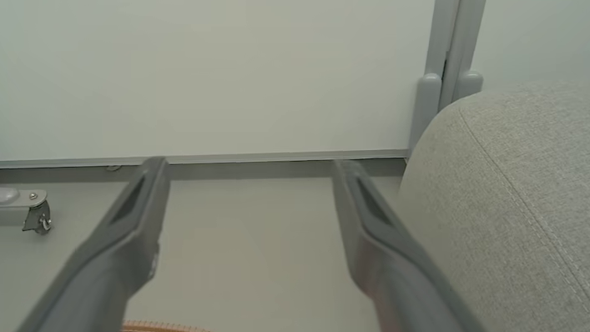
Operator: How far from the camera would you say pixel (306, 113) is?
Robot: 780 millimetres
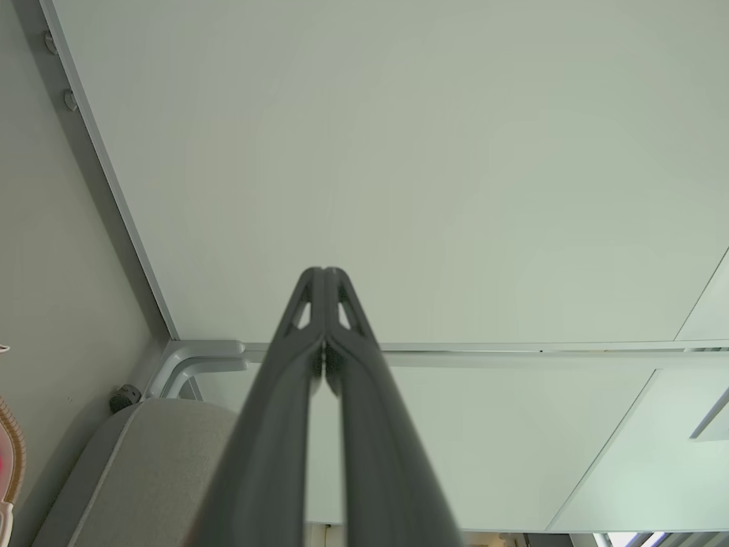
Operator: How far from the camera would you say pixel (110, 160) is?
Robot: 619 millimetres
